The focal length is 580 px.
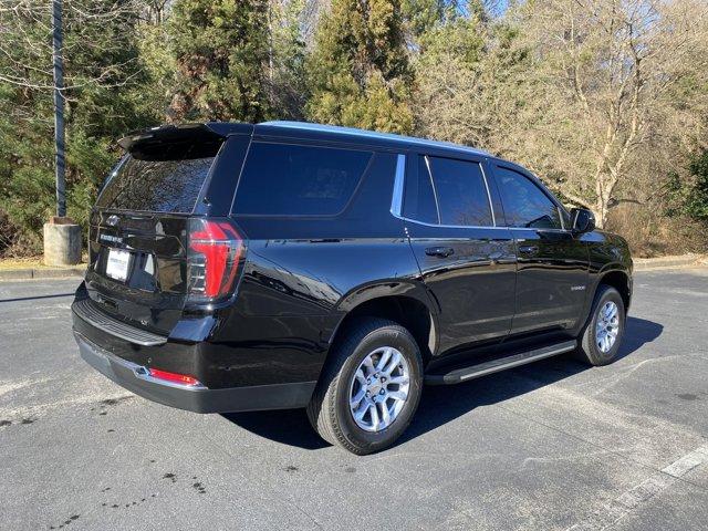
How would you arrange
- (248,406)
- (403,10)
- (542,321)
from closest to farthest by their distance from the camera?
(248,406), (542,321), (403,10)

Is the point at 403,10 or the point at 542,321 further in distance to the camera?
the point at 403,10

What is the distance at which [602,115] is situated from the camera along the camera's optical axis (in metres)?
15.0

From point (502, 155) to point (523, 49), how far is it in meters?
3.27

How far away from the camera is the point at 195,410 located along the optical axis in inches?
118

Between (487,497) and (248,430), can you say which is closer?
(487,497)

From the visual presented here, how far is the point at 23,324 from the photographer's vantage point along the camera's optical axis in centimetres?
648

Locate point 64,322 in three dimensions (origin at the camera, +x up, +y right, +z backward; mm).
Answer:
(-652, -3311, -6668)

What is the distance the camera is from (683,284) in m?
11.9

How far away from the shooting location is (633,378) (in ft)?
17.6

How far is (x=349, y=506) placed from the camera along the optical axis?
9.93 feet

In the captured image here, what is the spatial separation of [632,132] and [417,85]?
6165 millimetres

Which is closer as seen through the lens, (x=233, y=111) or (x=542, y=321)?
(x=542, y=321)

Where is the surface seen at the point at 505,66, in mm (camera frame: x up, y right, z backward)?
(5954, 4528, -17469)

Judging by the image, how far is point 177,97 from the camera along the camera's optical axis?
1460 centimetres

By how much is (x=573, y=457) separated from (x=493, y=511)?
3.11ft

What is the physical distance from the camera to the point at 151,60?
53.3 ft

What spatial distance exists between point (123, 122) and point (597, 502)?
40.0 ft

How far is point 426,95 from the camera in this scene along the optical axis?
1714 centimetres

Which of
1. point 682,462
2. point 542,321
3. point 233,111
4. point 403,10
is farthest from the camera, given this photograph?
point 403,10

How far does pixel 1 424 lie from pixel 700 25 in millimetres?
15189

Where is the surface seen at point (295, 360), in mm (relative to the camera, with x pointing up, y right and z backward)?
(-514, -316, -3168)

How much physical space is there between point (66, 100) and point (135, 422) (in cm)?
913
